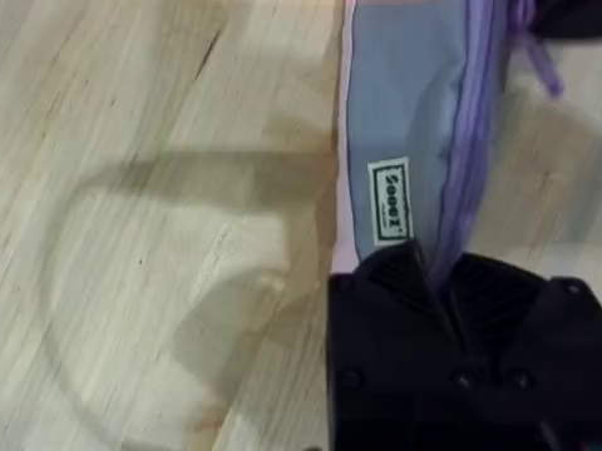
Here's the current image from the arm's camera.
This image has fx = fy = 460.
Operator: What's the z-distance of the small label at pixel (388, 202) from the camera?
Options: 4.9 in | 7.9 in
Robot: 7.9 in
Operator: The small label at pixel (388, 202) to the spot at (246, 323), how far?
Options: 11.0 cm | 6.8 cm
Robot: 11.0 cm
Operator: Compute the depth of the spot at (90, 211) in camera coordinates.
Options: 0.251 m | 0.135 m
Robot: 0.251 m
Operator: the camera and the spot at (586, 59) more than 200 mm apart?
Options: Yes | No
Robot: Yes
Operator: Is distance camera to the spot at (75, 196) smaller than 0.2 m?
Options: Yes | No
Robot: No
